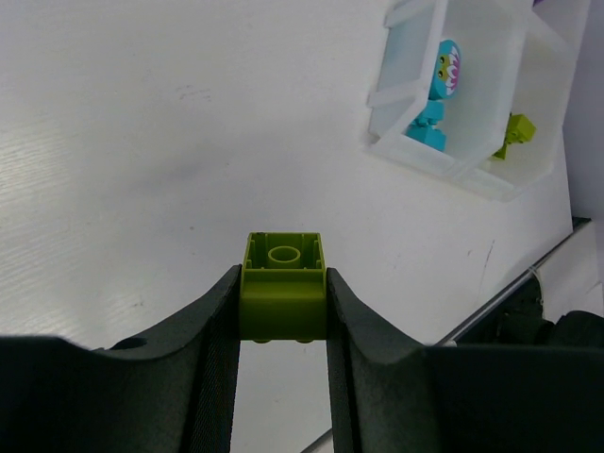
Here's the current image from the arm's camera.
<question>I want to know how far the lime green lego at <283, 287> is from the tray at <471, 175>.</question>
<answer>14.7 in or so.</answer>
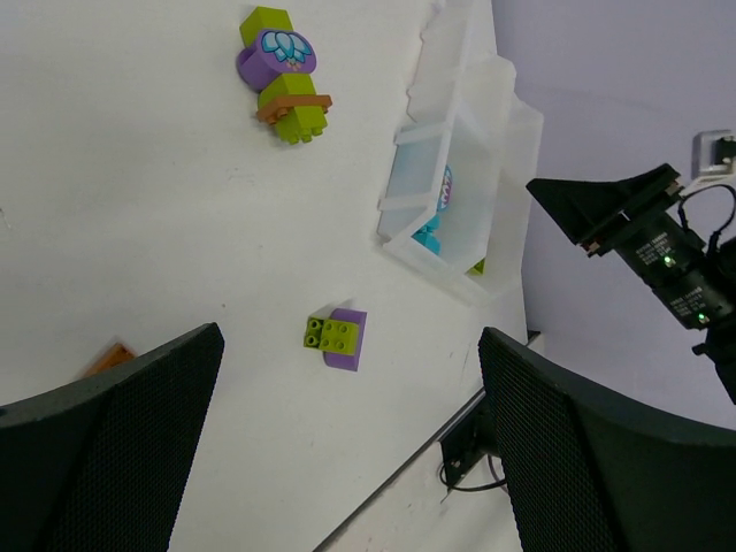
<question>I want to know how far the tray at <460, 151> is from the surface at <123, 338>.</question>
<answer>17.9 in or so.</answer>
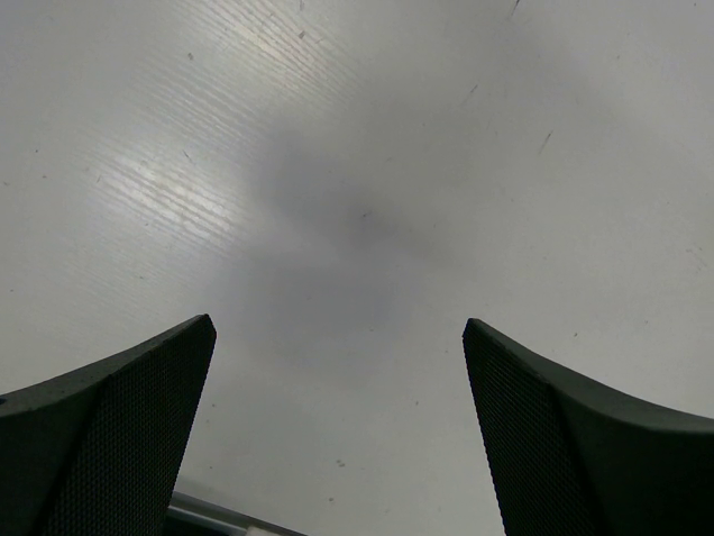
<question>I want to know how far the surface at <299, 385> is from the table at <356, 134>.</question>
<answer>7.5 in or so.</answer>
